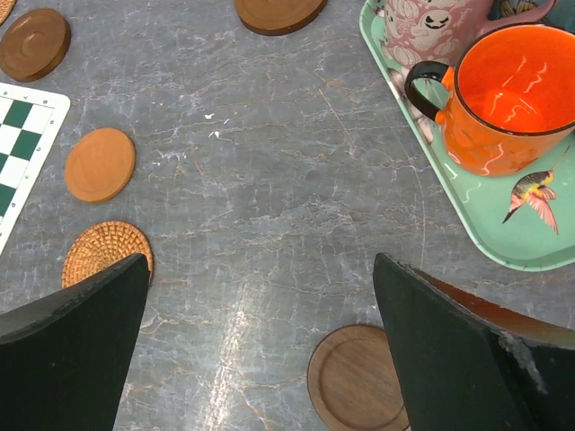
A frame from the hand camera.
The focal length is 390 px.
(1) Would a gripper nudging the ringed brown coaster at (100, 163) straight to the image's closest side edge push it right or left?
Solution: left
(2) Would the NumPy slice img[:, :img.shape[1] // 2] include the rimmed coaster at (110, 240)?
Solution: yes
